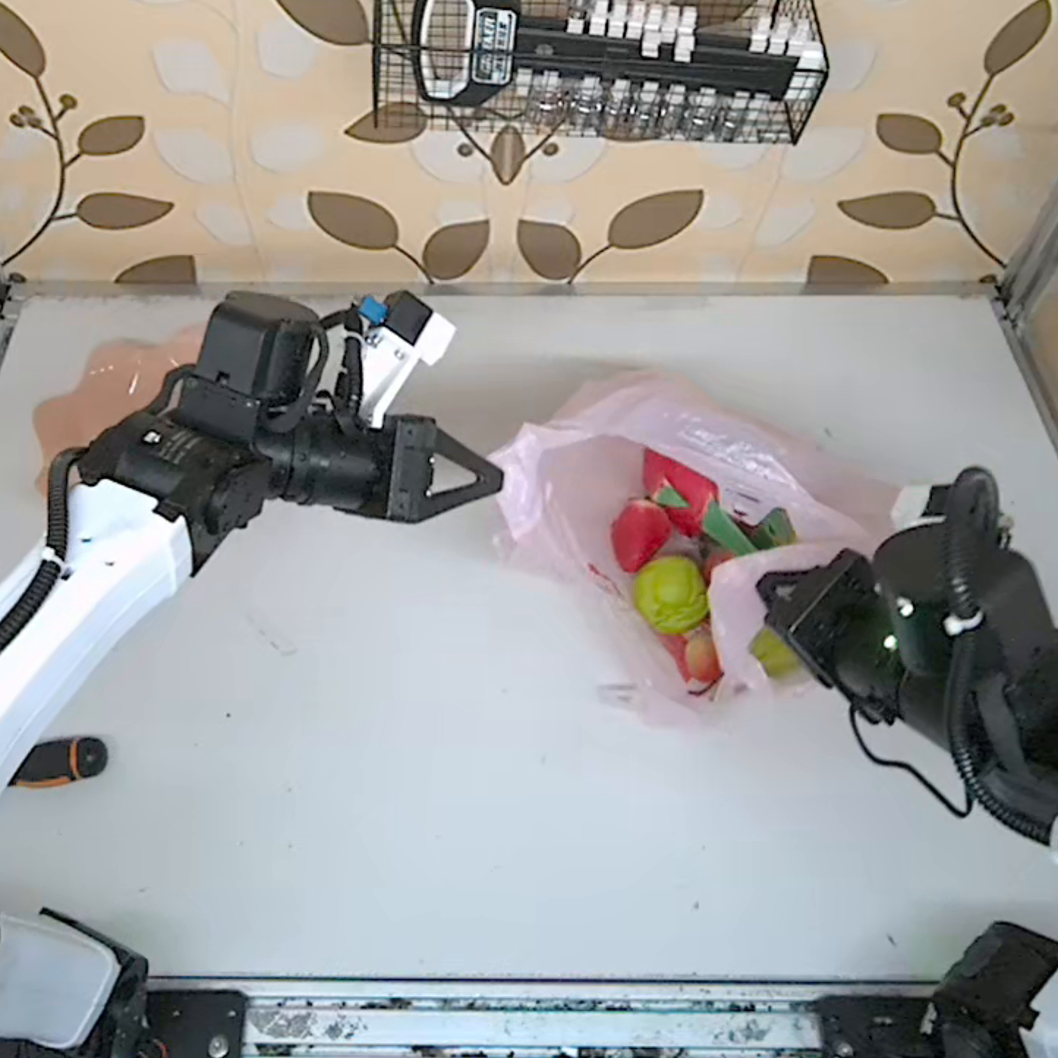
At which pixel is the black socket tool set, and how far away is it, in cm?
(720, 82), 86.6 cm
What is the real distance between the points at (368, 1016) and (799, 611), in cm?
43.9
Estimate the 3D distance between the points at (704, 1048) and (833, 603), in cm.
37.1
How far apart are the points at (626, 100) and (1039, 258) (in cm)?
59.8
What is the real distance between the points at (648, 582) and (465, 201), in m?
0.47
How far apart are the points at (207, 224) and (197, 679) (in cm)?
53.2
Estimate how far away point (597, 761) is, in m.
0.90
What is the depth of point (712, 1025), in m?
0.77
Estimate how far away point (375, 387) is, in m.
0.69
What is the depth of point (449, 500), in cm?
70.1
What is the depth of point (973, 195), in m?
1.16
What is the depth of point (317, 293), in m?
1.24
